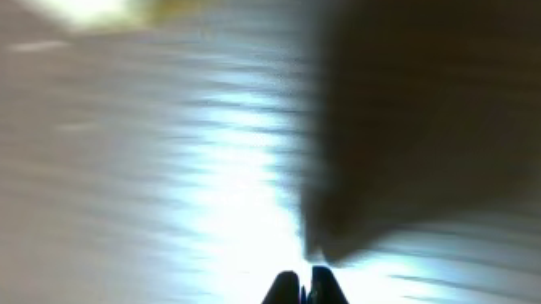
* **the spot at (451, 203) depth:** 0.092 m
* **depth to the spot at (359, 246):** 0.101 m
* **the spot at (161, 60) range from camera:** 0.097 m
